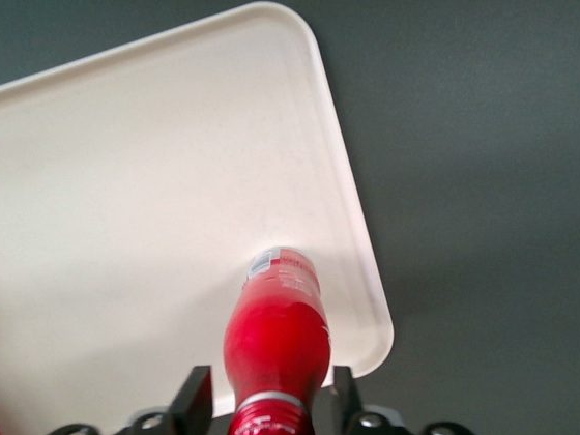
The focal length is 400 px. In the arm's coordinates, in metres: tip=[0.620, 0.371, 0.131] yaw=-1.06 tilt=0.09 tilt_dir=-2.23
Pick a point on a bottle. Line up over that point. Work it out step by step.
Bottle: pixel (277, 337)
Going straight down, the gripper lands at: (266, 386)
Error right in the image ~ 0.004 m
Error up in the image ~ 0.018 m
Image right, in the arm's axes = (cos(yaw), sin(yaw)) = (cos(-1.06), sin(-1.06)) = (0.489, -0.872)
Image up, in the arm's axes = (-sin(yaw), cos(yaw)) = (0.872, 0.489)
Move = error right * image right + error up * image up = 0.004 * (0.489, -0.872) + 0.018 * (0.872, 0.489) = (0.018, 0.005) m
New position = tip + move = (0.620, 0.371) + (0.018, 0.005) = (0.638, 0.376) m
Distance to move = sqrt(0.018**2 + 0.005**2) = 0.019 m
Lined up to begin with (within 0.02 m)? 0.019 < 0.02, so yes
